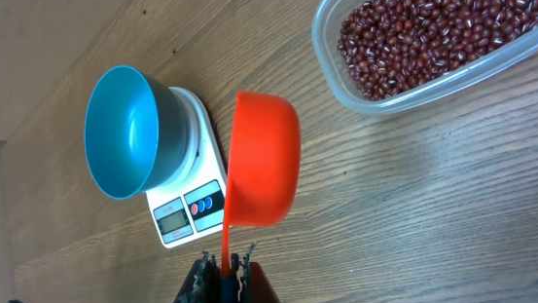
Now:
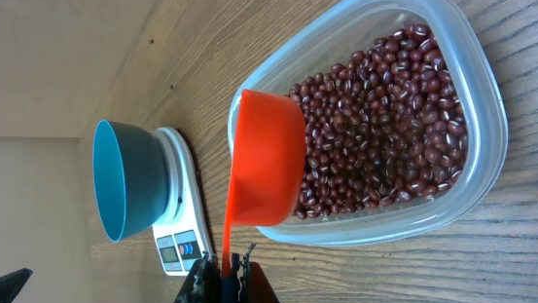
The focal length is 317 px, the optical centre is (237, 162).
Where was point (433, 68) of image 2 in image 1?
out of view
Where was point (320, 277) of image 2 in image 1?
[377, 179]
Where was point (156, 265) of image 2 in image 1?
[144, 246]
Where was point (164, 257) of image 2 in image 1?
[165, 228]
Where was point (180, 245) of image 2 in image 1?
[192, 204]
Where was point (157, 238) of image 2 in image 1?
[154, 209]
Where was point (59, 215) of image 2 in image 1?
out of view
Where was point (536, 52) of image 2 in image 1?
out of view
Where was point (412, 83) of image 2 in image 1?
out of view
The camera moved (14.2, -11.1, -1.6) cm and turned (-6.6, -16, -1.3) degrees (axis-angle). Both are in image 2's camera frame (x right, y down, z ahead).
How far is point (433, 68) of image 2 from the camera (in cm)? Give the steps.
Same point in image 1: out of view, so can't triangulate
Depth by eye ≈ 15.7 cm
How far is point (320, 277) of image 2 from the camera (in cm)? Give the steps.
Same point in image 1: (377, 179)
Lens distortion: small
Corrected for the turn = (377, 179) rotated by (6.6, 16, 1.3) degrees = (501, 147)
Disparity in x = 501 - 320 = 181 px
Pixels from centre = 501 - 237 = 264 px
Depth = (focal length * move right - pixels from centre * move ahead) / disparity = (317 * 14.2 - 264 * (-1.6)) / 181 = (4501.4 - (-422.4)) / 181 = 4923.8 / 181 = 27.2 cm
